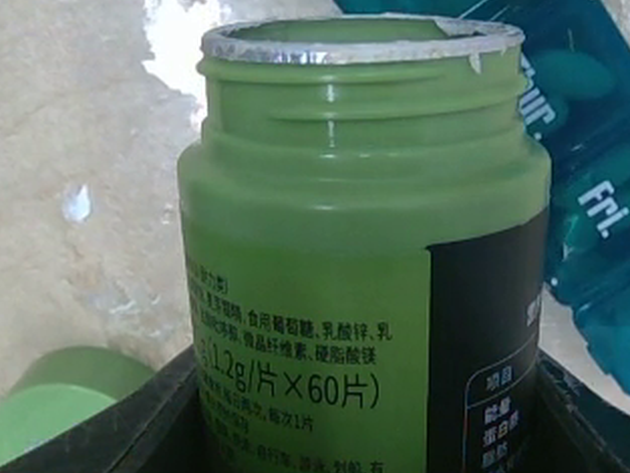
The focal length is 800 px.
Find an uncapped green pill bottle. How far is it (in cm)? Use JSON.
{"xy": [363, 367], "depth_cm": 9.0}
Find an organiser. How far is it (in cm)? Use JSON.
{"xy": [624, 196], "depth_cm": 16.0}
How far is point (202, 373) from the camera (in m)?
0.105
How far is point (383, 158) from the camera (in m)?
0.085
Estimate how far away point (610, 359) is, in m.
0.175
